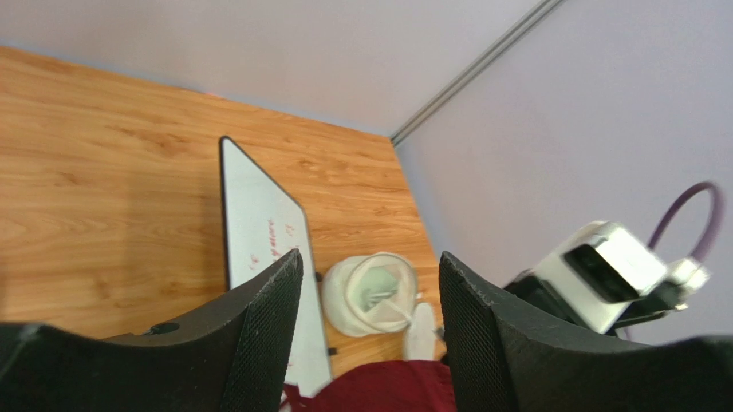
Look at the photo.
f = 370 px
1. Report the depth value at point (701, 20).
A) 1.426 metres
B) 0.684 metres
B)
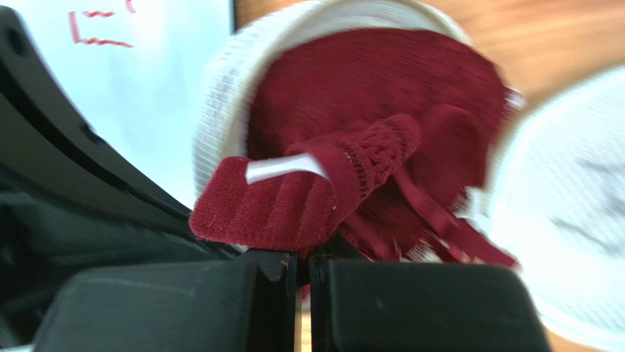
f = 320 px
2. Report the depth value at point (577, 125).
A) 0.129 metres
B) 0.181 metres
B)
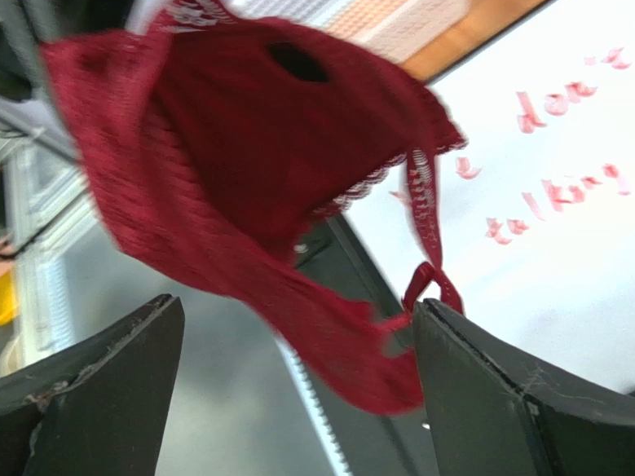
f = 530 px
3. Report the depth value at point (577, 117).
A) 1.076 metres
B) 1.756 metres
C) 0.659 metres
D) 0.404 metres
D)
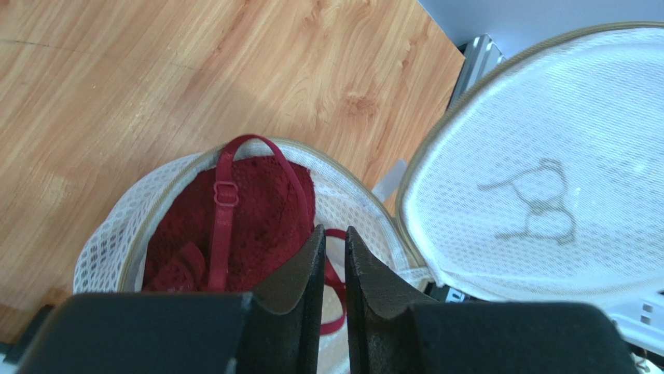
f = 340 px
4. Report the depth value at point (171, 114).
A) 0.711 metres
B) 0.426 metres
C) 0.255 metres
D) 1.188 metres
C)
